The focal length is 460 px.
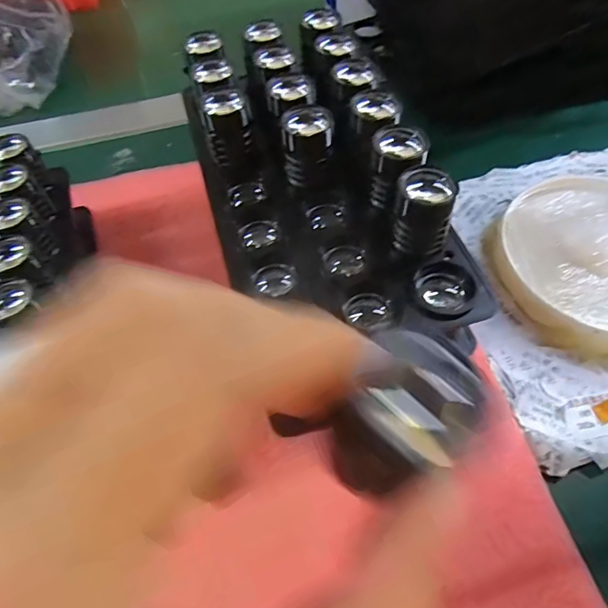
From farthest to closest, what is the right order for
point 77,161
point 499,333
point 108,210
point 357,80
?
point 77,161 > point 108,210 > point 499,333 > point 357,80

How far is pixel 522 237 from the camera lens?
0.912 ft

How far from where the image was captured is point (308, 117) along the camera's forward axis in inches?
7.71

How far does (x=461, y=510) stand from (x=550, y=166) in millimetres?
254

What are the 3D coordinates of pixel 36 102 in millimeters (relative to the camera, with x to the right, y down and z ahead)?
(-232, -175, 395)

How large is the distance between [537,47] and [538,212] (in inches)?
5.96

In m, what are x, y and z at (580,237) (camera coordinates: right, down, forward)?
(0.169, -0.041, 0.279)

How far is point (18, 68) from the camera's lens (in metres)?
0.379

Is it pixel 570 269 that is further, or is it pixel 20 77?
pixel 20 77

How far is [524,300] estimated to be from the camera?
10.19 inches

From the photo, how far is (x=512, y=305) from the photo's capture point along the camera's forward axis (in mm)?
265

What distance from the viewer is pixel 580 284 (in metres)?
0.261

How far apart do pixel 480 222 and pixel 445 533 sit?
197 mm

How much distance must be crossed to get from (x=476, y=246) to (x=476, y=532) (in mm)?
169

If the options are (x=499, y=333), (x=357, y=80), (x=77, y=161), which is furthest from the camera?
(x=77, y=161)

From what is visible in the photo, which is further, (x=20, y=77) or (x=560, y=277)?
(x=20, y=77)

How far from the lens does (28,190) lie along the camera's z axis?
0.241m

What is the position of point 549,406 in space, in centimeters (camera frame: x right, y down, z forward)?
(12.5, 5.2, 23.3)

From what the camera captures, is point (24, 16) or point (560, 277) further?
point (24, 16)

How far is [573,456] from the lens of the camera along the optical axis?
0.217 m

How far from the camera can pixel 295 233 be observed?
0.680 feet

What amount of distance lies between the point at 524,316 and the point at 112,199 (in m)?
0.281

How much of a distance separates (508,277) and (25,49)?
1.361 feet
